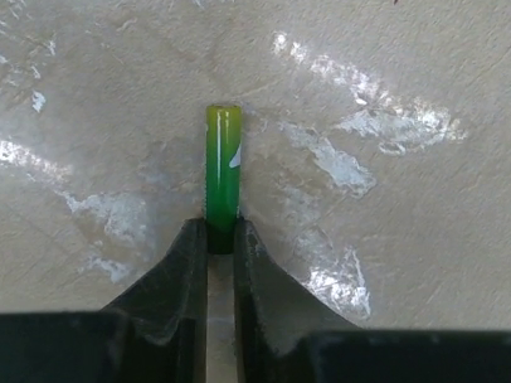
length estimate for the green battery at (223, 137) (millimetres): 43
